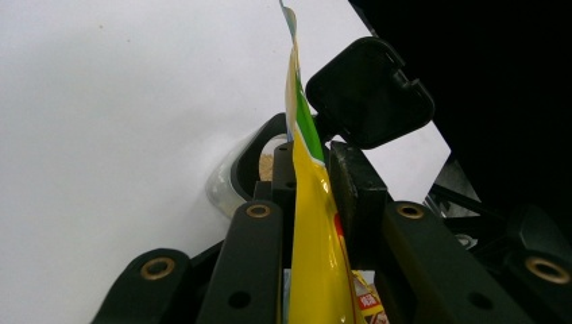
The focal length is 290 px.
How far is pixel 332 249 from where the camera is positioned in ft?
0.269

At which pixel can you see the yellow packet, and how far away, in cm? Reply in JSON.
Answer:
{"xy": [313, 223], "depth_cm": 8.5}

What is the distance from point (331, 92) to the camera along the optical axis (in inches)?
8.26

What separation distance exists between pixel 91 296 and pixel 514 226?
1.502ft

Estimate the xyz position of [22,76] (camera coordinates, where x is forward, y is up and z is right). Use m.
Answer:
(0.212, 0.063, -0.192)

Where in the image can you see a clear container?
[223, 185]

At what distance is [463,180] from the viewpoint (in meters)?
1.456

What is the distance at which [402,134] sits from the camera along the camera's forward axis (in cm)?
20.5

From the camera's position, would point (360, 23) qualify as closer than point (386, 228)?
No

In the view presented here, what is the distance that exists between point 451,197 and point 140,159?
4.613 ft

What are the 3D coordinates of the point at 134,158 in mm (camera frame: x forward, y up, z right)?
(237, 3, -124)

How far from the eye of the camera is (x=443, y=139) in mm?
455

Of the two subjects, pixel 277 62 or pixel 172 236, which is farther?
pixel 277 62

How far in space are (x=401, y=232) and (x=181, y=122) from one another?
9.26 inches

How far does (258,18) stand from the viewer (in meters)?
0.329

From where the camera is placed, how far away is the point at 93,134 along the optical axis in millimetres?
227

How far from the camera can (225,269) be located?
0.058 meters

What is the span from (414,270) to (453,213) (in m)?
1.590
